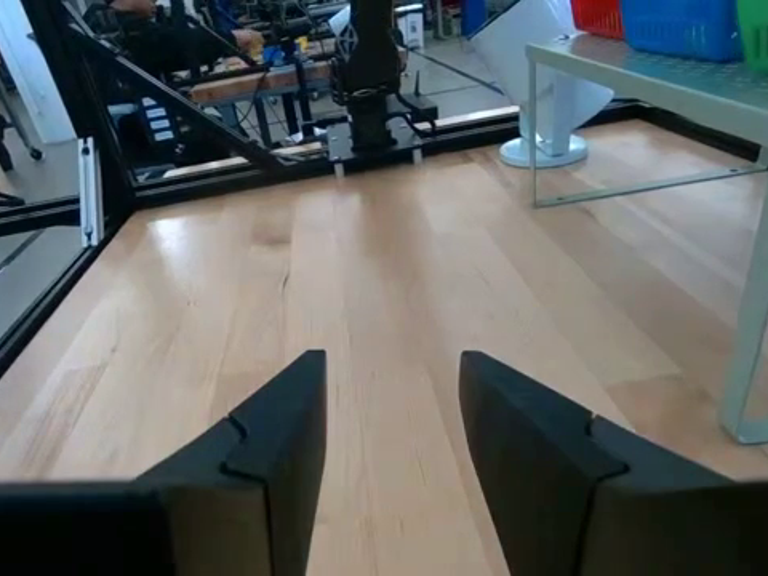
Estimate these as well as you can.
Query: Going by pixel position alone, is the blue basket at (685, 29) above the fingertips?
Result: Yes
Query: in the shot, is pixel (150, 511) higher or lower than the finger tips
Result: Lower
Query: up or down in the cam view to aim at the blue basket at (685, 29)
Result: Up
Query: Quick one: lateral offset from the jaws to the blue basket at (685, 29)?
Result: Right by 17.5 cm
